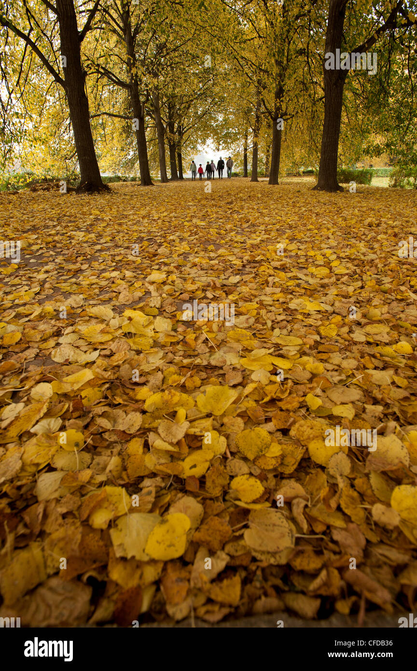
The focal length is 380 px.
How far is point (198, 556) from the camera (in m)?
0.455
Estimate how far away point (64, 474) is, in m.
0.497
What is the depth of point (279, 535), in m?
0.463
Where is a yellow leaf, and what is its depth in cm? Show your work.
Location: (168, 537)
Edge pixels: (153, 558), (184, 514)
Apparent size = sqrt((184 - 153)**2 + (558 - 514)**2) = 54 px
True size ~ 6.5 cm
Depth = focal length * true size / apparent size = 380 * 6.5 / 54 = 45.7 cm
